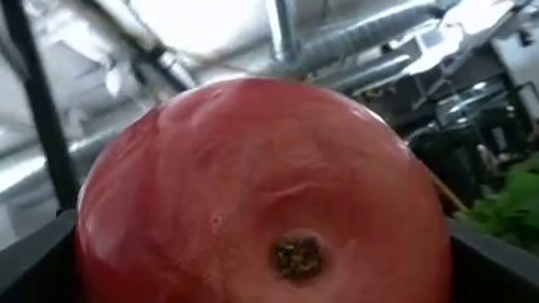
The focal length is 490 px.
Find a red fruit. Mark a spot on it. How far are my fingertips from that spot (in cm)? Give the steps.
Where the fingertips would meet: pixel (257, 228), depth: about 10.9 cm
Red fruit: pixel (262, 240), depth: about 7.7 cm
Ahead = object depth - fingertip depth = 7.7 - 10.9 = -3.2 cm
Right of the fingertips: about -0.2 cm
Down from the fingertips: about -0.4 cm
Distance = sqrt(ahead^2 + right^2 + down^2) = sqrt((-3.2)^2 + (-0.2)^2 + (-0.4)^2) = 3.2 cm
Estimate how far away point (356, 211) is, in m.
0.079
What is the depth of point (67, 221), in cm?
9.7
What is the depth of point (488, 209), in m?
0.584
